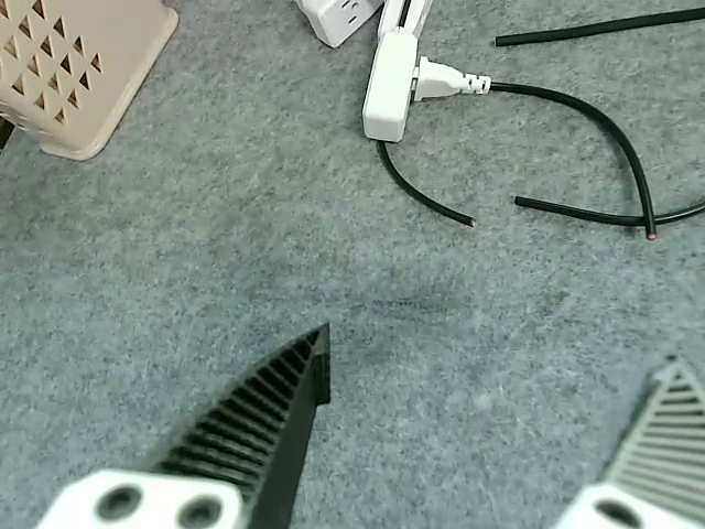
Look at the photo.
Q: Please give distance of the white plug @ (441, 81) from the beige perforated basket @ (66, 66).
A: 9.6 in
Q: Quick one: depth of the white outlet block @ (388, 83)?
A: 9.6 in
Q: Depth to the beige perforated basket @ (66, 66), please.
A: 12.8 in
Q: Measure how far the white outlet block @ (388, 83) and the spot at (43, 72) are from each other.
A: 8.7 in
Q: For this image, determine the depth of the white plug @ (441, 81).
A: 9.9 in
Q: Compute the depth of the spot at (571, 390) in camera coordinates.
A: 7.6 in
